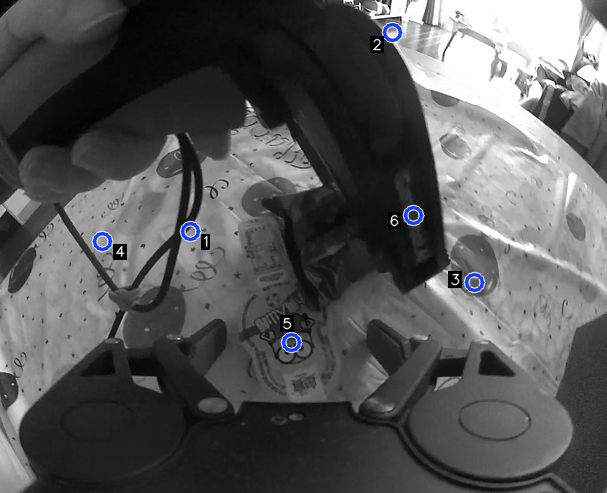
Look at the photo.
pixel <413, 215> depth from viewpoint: 6.2 centimetres
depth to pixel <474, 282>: 17.5 centimetres
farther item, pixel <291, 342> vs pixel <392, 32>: Pixel <392, 32>
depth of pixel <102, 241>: 19.4 centimetres
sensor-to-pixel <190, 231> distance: 19.6 centimetres
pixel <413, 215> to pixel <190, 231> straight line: 17.0 centimetres
